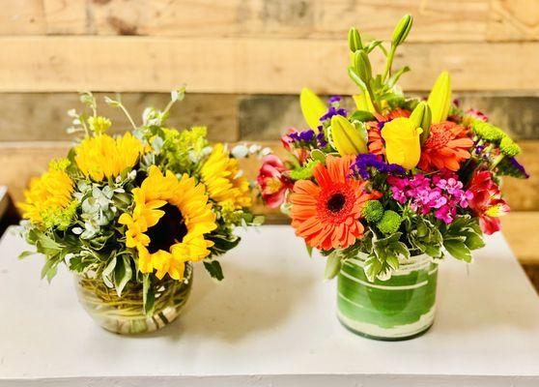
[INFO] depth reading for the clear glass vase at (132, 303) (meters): 1.22
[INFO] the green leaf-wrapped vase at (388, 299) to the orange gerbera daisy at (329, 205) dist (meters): 0.16
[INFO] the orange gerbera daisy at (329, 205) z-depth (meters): 1.15
